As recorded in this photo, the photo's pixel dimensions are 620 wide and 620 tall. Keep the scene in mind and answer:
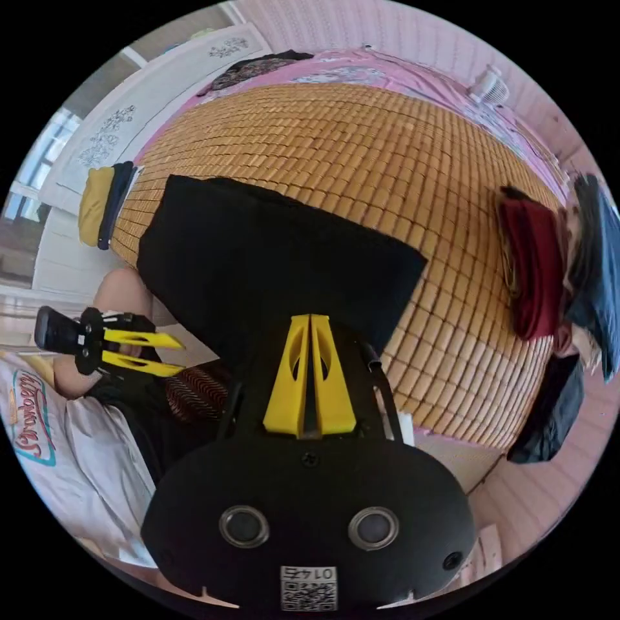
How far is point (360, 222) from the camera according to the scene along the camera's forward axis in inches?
10.14

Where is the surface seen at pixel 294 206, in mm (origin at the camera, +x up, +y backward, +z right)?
(185, -275, -29)

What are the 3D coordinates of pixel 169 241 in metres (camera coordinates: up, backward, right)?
(0.166, -0.311, -0.318)

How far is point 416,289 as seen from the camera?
9.30 inches

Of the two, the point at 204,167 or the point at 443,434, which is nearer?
the point at 443,434

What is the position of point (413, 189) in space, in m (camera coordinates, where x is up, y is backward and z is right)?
(0.221, -0.243, 0.179)

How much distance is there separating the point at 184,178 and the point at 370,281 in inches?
20.18

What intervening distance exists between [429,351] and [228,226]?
391 millimetres

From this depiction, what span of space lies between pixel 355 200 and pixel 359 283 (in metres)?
0.147

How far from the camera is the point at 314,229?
26.4 centimetres

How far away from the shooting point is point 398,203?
0.811 ft

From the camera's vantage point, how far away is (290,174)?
0.292 meters

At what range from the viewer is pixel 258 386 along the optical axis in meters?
0.071

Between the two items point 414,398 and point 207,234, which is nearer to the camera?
point 414,398

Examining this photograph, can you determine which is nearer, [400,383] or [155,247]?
[400,383]

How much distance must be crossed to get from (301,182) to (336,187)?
0.225 feet

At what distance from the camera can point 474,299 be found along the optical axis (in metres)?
0.217

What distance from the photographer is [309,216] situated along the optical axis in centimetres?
26.7

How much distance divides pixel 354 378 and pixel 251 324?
0.229 m

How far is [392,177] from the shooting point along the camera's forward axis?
253 millimetres

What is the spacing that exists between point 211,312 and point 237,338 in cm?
7.1
